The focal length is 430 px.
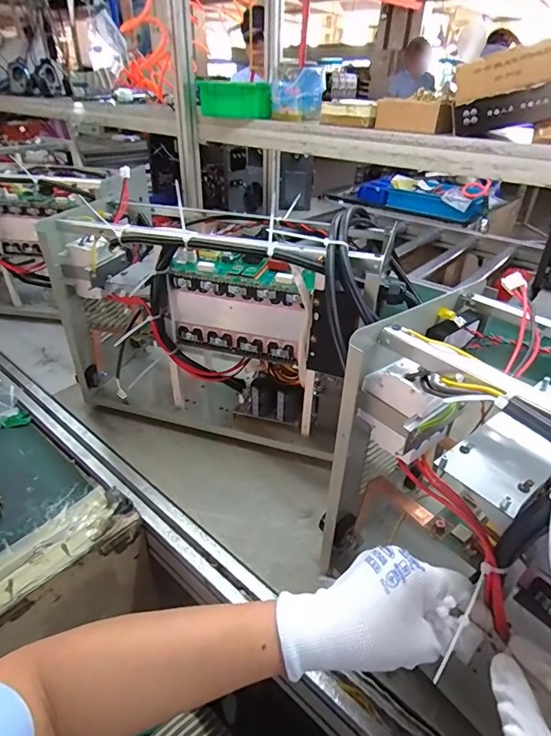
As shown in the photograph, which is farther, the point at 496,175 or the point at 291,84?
the point at 291,84

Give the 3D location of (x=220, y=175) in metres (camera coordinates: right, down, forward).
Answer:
(-0.227, -0.788, 1.751)

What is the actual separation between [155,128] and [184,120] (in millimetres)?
279

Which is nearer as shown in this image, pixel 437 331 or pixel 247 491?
pixel 437 331

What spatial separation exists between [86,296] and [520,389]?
1.880 feet

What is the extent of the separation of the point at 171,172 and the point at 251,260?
162.4 centimetres

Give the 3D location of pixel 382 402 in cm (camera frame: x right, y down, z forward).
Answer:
(9.0, 2.9, 35.9)

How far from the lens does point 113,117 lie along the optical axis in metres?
1.378

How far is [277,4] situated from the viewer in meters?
1.297

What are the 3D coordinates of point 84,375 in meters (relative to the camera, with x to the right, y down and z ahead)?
(-0.326, 0.012, 0.730)

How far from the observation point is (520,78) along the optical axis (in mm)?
675

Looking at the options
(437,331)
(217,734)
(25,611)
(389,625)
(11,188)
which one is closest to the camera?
(389,625)

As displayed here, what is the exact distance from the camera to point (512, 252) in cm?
164.2

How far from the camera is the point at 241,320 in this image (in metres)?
1.026

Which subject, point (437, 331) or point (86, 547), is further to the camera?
point (86, 547)

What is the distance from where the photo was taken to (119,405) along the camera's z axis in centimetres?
73.6

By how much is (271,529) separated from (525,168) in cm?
70.1

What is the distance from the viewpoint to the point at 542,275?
1.260 metres

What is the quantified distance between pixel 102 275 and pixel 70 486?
290 mm

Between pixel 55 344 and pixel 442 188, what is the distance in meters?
1.889

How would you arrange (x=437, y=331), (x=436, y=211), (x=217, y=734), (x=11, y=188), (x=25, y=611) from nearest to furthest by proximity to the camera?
(x=437, y=331) < (x=25, y=611) < (x=217, y=734) < (x=11, y=188) < (x=436, y=211)

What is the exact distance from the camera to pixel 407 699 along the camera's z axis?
0.396 metres

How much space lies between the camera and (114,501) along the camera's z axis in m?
0.544
